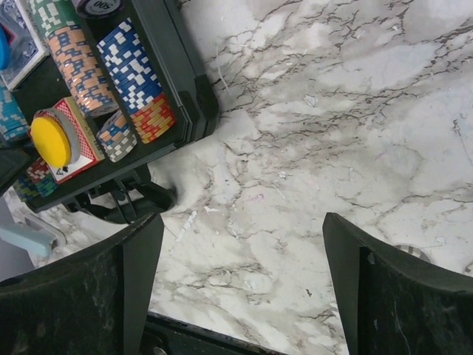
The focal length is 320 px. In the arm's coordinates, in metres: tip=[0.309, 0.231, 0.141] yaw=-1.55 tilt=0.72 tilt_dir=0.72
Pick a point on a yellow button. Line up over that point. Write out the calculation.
Yellow button: at (49, 138)
Spot straight below the gripper: (328, 154)
Gap right in the picture ≈ -0.241 m
Gap up in the picture ≈ 0.006 m
Picture right, in the arm's axes = (cos(yaw), sin(yaw)) = (cos(-1.55), sin(-1.55)) = (0.021, -1.000)
Picture up, in the arm's axes = (-sin(yaw), cos(yaw)) = (1.000, 0.021)
Move = gap right * picture right + gap up * picture up = -0.241 * (0.021, -1.000) + 0.006 * (1.000, 0.021) = (0.001, 0.241) m
Goal = tip + move = (0.309, 0.231) + (0.001, 0.241) = (0.310, 0.472) m
Distance to move = sqrt(0.001^2 + 0.241^2) = 0.241 m
Lined up already (within 0.02 m)? 0.241 >= 0.02, so no
